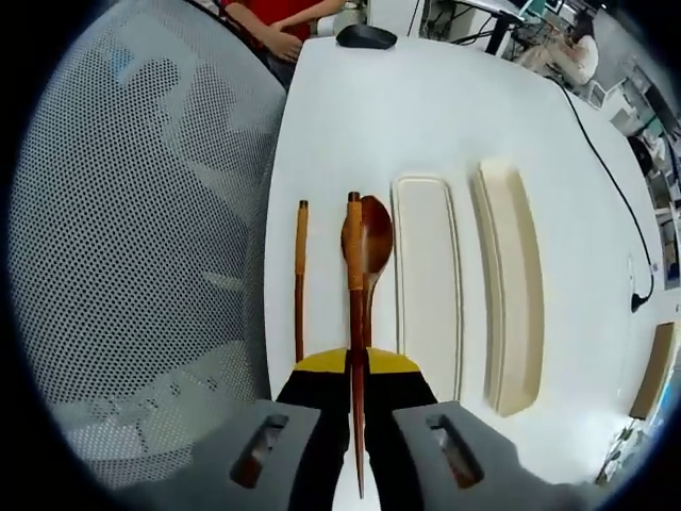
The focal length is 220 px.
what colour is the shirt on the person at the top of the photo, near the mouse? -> the shirt is red.
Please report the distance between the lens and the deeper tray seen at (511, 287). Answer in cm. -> 16.5 cm
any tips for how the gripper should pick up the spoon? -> grip it gently by the handle
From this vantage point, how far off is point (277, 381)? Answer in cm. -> 16.1 cm
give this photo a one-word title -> cutlery
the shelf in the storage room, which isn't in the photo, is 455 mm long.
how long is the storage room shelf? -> the storage room shelf is 455 mm long.
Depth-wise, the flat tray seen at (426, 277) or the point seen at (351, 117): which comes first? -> the flat tray
